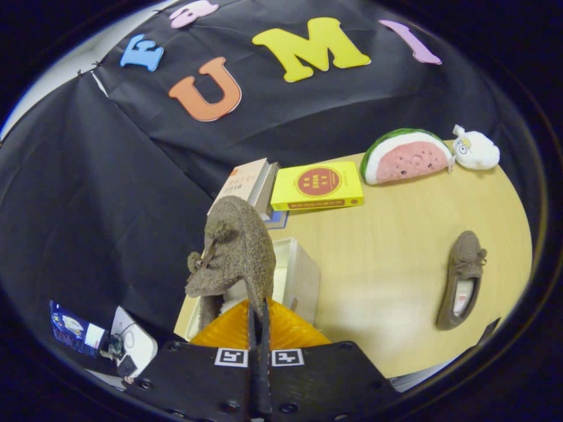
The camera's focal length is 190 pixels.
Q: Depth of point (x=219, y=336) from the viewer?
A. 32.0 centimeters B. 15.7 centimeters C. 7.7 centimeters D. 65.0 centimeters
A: C
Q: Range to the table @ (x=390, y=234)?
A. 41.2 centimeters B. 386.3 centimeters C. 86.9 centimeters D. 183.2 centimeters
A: A
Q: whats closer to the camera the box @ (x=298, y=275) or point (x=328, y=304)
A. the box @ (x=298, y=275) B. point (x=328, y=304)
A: A
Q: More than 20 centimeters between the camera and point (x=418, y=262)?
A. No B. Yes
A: B
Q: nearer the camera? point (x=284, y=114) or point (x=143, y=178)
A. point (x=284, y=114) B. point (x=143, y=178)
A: A
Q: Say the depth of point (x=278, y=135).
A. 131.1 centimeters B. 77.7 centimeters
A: B
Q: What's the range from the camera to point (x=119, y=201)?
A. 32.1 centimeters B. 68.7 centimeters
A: B
